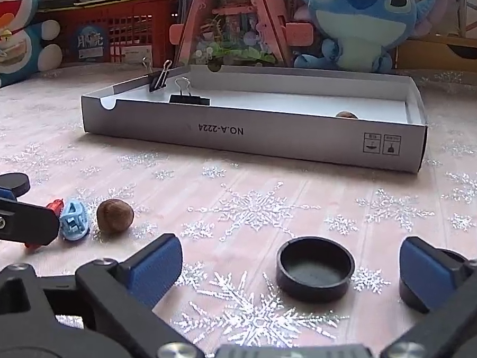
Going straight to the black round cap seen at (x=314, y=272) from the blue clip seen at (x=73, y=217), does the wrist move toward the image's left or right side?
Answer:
right
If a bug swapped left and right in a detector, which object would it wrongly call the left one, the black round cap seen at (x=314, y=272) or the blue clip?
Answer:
the black round cap
